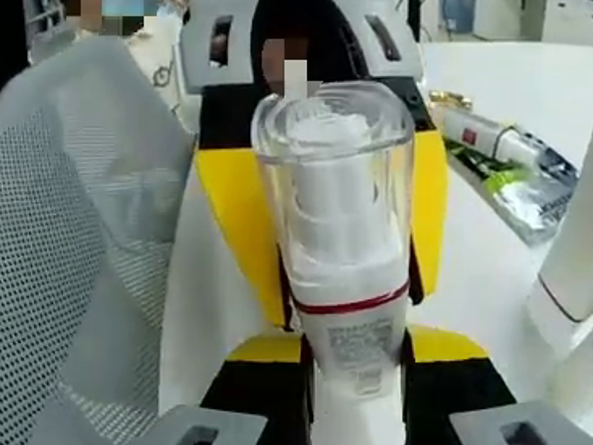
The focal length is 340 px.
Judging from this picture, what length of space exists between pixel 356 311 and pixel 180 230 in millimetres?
233

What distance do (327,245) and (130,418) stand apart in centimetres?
20.2

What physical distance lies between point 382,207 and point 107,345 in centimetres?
23.2

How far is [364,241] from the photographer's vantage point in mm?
64

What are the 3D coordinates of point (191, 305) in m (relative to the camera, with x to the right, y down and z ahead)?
(-0.072, 0.056, 0.221)

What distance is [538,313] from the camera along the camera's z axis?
0.496 ft

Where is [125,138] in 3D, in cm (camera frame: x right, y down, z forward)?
(-17.3, -7.6, 30.1)

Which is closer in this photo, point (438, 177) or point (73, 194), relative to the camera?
point (438, 177)

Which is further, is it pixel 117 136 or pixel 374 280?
pixel 117 136

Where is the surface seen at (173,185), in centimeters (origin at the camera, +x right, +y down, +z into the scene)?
(-12.8, -3.5, 33.8)

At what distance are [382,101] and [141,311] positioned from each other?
24.1 centimetres

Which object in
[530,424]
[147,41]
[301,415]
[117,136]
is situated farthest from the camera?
[147,41]

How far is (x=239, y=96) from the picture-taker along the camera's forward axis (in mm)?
96

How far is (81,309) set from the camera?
21.4cm

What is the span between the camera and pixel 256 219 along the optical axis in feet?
0.298

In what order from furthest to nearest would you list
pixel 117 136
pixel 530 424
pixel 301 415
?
1. pixel 117 136
2. pixel 301 415
3. pixel 530 424

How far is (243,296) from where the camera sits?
0.726ft

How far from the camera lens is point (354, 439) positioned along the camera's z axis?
14.4 centimetres

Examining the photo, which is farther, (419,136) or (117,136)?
(117,136)

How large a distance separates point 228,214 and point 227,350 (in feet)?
0.431

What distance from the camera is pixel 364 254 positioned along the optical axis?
6.6 cm

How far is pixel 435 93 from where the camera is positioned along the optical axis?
0.407m

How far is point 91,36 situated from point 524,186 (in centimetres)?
44.2
